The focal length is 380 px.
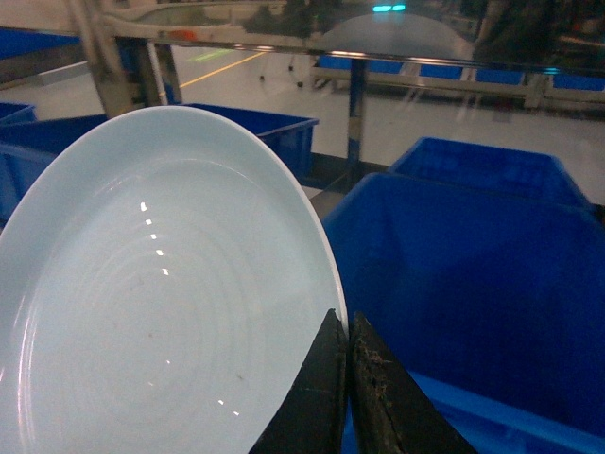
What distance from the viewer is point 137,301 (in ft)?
0.471

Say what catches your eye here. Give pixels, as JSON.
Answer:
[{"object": "deep blue crate", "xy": [473, 294]}]

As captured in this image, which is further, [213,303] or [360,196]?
[360,196]

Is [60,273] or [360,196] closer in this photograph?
[60,273]

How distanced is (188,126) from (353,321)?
0.089 meters

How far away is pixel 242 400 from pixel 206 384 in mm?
15

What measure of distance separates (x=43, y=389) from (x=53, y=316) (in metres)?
0.029

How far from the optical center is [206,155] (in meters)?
0.137

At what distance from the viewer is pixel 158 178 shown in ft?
0.481

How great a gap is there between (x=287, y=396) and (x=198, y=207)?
9.0 centimetres

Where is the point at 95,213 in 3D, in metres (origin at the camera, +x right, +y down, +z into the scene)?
(-0.088, -0.009, 0.156)

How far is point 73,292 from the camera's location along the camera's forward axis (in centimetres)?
15.8

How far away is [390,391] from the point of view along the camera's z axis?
71 millimetres

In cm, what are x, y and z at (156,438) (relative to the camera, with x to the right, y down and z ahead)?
(-5.0, 6.8, 12.6)

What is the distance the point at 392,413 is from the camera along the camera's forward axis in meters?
0.066

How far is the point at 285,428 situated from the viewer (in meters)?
0.063

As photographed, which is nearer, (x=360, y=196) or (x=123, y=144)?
(x=123, y=144)

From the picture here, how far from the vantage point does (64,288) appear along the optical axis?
0.525ft
